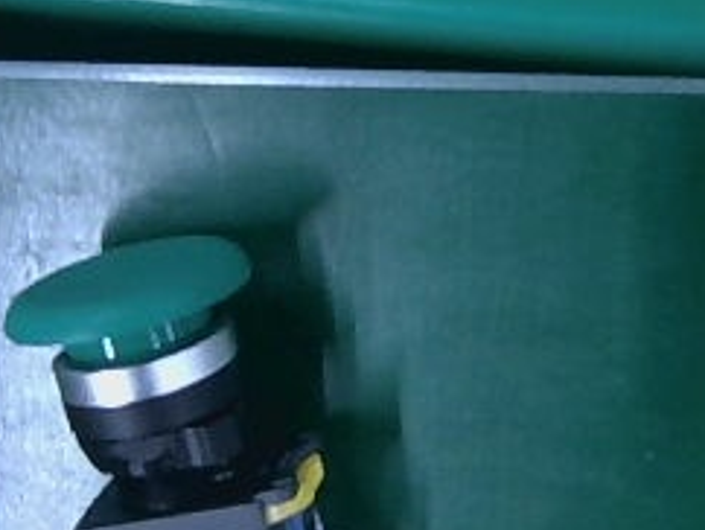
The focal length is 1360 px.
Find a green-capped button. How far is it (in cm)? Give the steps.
Position in the image: (132, 304)
Edge pixels: (26, 344), (247, 259)
Size in pixels = √((247 − 26)² + (344 − 259)²) = 237 px
True size ≈ 3.6 cm
Depth = focal length × true size / size in pixels = 1360 × 3.6 / 237 = 20.7 cm
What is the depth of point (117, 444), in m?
0.205
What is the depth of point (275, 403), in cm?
23.3
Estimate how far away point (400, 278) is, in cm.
22.6
